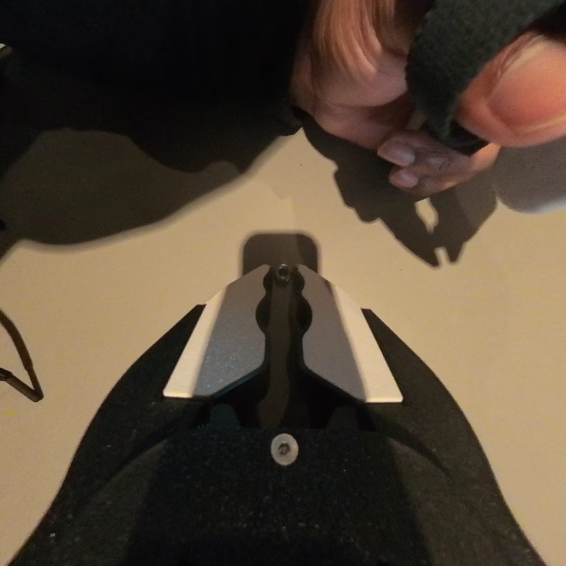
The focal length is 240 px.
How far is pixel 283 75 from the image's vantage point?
0.458ft

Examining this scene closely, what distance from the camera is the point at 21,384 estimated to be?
0.134 metres

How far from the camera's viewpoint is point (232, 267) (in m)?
0.150

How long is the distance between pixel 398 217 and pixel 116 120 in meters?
0.211

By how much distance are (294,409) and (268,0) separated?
8.11 inches

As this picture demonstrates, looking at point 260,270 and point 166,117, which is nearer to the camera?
point 260,270

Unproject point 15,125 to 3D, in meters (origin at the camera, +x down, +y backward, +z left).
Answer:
(-0.118, -0.178, 0.200)

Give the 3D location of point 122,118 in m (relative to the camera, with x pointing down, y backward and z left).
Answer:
(-0.121, -0.174, 0.118)

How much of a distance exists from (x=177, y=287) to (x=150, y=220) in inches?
2.00

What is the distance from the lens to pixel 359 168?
0.158 m

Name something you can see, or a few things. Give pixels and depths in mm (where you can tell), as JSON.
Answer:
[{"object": "small dark nut", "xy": [282, 272], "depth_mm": 146}, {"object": "beige table", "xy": [122, 291], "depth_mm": 150}, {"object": "black cable", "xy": [27, 367]}]

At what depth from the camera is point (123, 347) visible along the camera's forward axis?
0.144m

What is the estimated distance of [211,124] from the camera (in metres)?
0.170

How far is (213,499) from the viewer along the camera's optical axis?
0.042 meters

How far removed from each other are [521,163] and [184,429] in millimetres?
112

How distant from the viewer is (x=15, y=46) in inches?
6.18

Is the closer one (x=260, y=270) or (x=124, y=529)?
(x=124, y=529)
